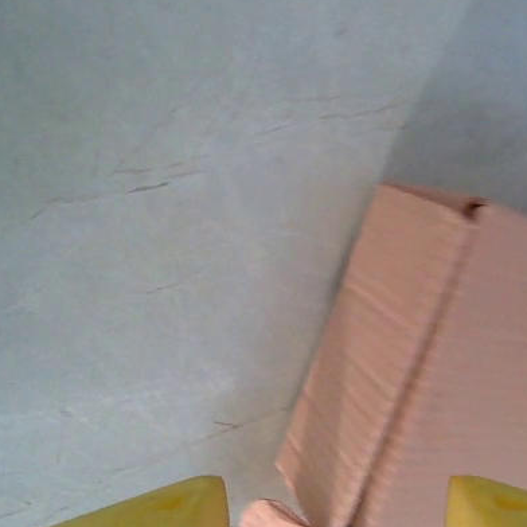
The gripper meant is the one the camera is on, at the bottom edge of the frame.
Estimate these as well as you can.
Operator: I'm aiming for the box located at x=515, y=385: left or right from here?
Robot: right
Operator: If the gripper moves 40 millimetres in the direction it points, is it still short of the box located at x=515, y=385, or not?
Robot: yes
